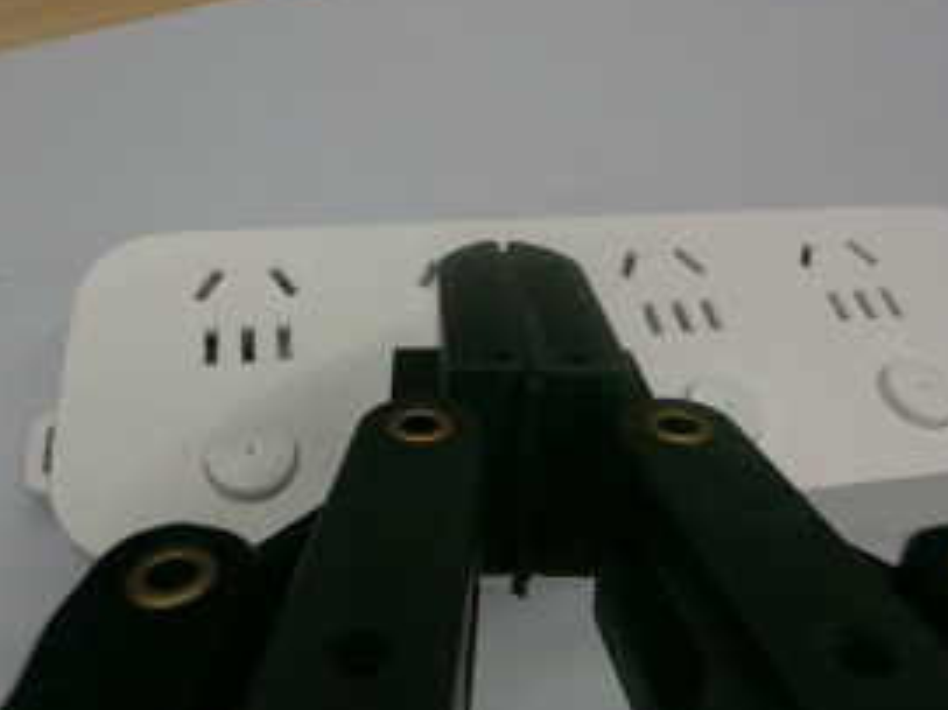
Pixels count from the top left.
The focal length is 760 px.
### Do you know how wide the switch button is? In meters, please.
about 0.014 m

### Which of these is closer to the viewer: the power strip or the switch button?
the switch button

